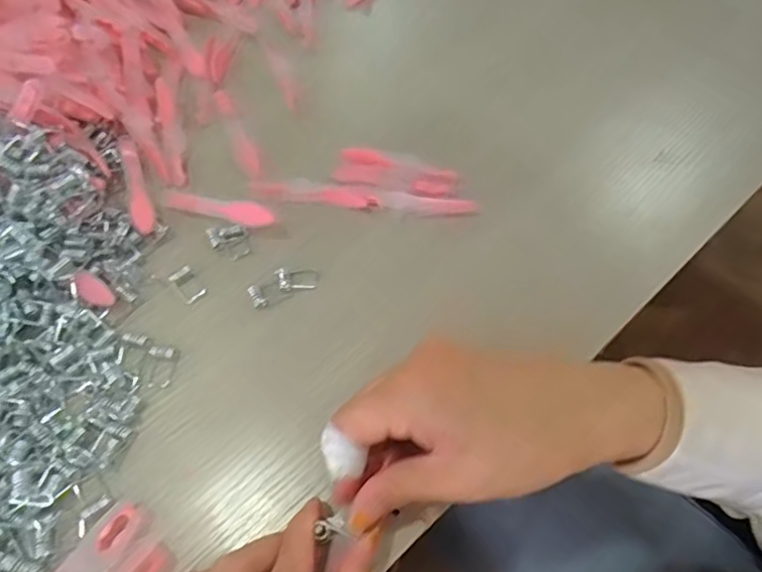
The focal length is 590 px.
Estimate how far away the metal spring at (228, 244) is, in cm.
36.3
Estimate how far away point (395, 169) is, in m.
0.375
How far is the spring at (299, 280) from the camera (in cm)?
34.9
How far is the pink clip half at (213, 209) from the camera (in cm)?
36.9
